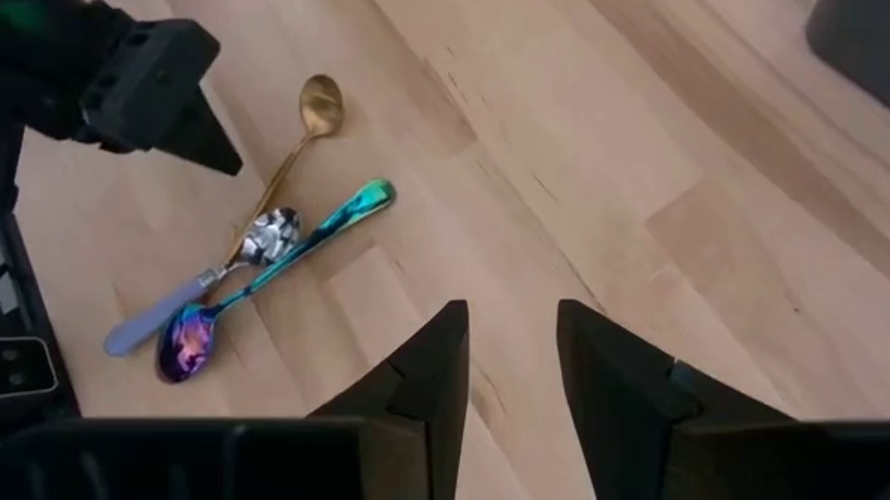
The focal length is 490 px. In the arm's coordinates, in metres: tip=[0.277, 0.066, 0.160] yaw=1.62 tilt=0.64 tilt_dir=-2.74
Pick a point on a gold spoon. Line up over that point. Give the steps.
Gold spoon: pixel (306, 118)
Where the gripper would land: (570, 337)
Gap right in the picture ≈ -0.170 m
Gap up in the picture ≈ 0.148 m
Picture right, in the arm's axes = (cos(yaw), sin(yaw)) = (cos(1.62), sin(1.62)) = (-0.049, 0.999)
Picture up, in the arm's axes = (-sin(yaw), cos(yaw)) = (-0.999, -0.049)
Move = gap right · picture right + gap up · picture up = -0.170 · (-0.049, 0.999) + 0.148 · (-0.999, -0.049) = (-0.140, -0.177) m
New position = tip + move = (0.277, 0.066) + (-0.140, -0.177) = (0.137, -0.111) m
Distance to move = √((-0.140)² + (-0.177)²) = 0.226 m
Lined up already (within 0.02 m)? 0.226 ≥ 0.02, so no
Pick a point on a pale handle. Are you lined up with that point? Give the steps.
Pale handle: pixel (159, 315)
Where the gripper would land: (570, 337)
Gap right in the picture ≈ -0.265 m
Gap up in the picture ≈ 0.014 m
Picture right, in the arm's axes = (cos(yaw), sin(yaw)) = (cos(1.62), sin(1.62)) = (-0.049, 0.999)
Picture up, in the arm's axes = (-sin(yaw), cos(yaw)) = (-0.999, -0.049)
Move = gap right · picture right + gap up · picture up = -0.265 · (-0.049, 0.999) + 0.014 · (-0.999, -0.049) = (-0.001, -0.265) m
New position = tip + move = (0.277, 0.066) + (-0.001, -0.265) = (0.276, -0.199) m
Distance to move = √((-0.001)² + (-0.265)²) = 0.265 m
Lined up (within 0.02 m)? 0.265 ≥ 0.02, so no
